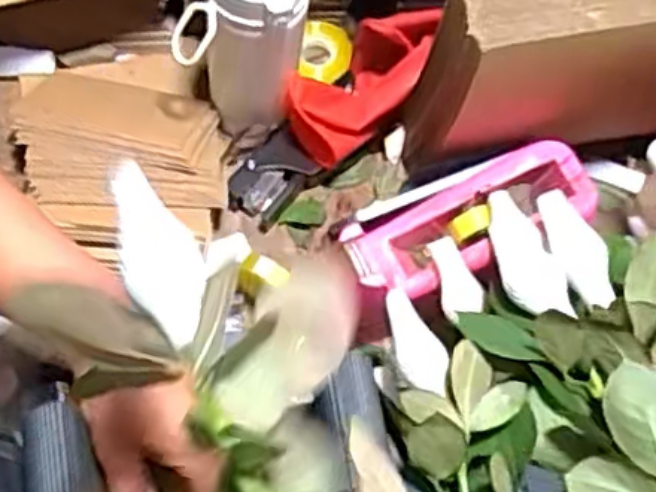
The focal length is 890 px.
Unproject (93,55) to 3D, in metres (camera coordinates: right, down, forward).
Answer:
(-0.205, -0.166, 0.774)

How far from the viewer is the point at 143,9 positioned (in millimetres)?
727

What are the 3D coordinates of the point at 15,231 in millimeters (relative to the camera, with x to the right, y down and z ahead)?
(-171, -8, 482)

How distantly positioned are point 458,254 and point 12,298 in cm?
30.4

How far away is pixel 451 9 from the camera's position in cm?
57.8

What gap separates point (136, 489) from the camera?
1.780 feet

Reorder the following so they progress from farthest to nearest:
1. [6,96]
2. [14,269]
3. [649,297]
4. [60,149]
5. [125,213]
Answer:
[6,96] > [60,149] > [649,297] > [14,269] > [125,213]

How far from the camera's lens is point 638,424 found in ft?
1.617

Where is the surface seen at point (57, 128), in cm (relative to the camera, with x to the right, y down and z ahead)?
(-20.9, -9.0, 68.2)

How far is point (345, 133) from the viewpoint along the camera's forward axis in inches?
27.70

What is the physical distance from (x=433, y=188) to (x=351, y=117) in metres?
0.090

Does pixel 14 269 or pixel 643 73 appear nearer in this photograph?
pixel 14 269

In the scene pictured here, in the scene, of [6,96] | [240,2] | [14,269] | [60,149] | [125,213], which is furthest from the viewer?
[6,96]

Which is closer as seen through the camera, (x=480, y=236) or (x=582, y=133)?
(x=480, y=236)

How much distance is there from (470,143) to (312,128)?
0.123m

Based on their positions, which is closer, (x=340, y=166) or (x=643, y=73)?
(x=643, y=73)

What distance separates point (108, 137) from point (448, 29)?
0.876 ft

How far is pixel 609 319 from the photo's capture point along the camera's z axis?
52.8 cm

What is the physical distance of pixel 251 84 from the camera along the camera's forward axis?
751mm

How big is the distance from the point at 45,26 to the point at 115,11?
0.075 metres

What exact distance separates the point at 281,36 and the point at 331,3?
0.244 feet

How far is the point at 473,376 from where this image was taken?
21.37 inches

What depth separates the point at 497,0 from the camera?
566 mm
